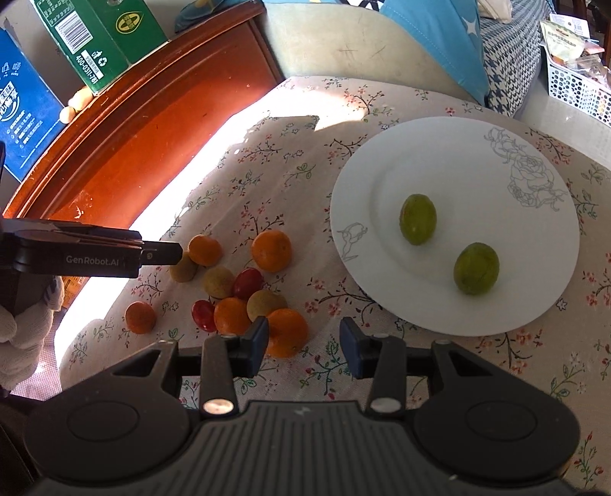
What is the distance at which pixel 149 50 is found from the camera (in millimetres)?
241

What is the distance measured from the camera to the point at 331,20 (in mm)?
270

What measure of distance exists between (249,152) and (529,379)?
362 mm

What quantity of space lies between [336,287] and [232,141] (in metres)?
0.269

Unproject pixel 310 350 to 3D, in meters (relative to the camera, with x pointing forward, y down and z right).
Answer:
(0.186, 0.064, 0.006)

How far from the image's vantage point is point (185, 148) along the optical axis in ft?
1.228

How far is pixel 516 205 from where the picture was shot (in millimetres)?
174

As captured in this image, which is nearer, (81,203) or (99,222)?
(81,203)

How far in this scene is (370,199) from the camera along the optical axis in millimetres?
221

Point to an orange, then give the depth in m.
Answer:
[287,332], 0.173 m

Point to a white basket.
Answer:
[573,84]

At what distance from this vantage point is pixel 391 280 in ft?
0.589

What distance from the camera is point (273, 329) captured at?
174 millimetres

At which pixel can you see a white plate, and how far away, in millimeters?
(534,244), 154 millimeters

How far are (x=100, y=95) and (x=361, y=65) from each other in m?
0.338

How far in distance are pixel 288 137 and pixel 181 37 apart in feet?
0.676

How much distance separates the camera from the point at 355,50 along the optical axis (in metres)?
0.295

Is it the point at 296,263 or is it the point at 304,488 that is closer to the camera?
the point at 304,488

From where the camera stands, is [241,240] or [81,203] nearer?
[241,240]

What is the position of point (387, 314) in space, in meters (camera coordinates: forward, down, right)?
(0.181, 0.039, 0.058)
